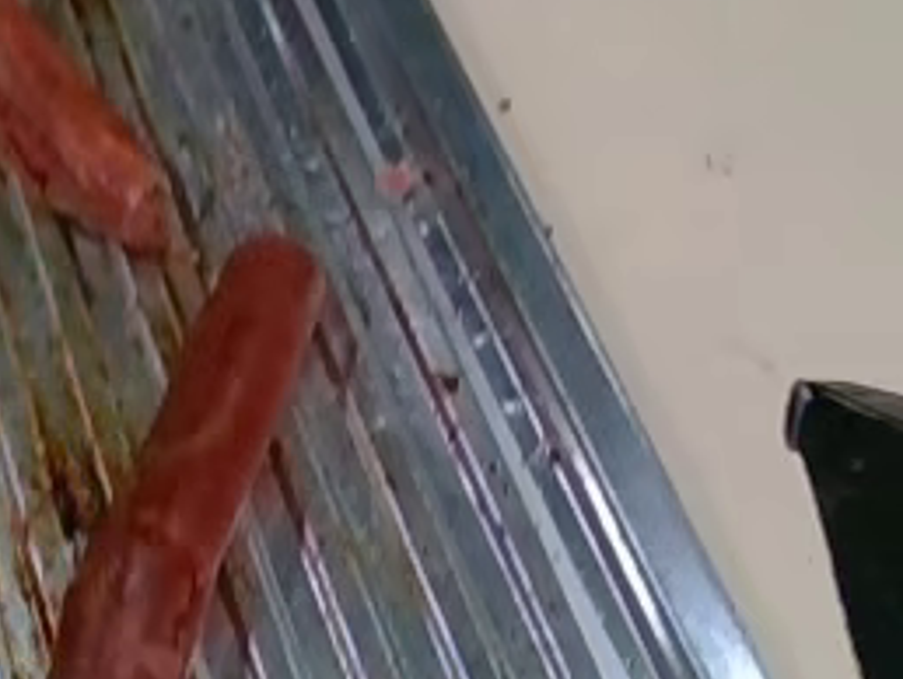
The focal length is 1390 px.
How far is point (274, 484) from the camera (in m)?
0.208
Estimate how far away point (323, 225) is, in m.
0.227
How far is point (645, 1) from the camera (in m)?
0.257
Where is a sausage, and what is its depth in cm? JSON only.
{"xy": [131, 617], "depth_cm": 18.6}
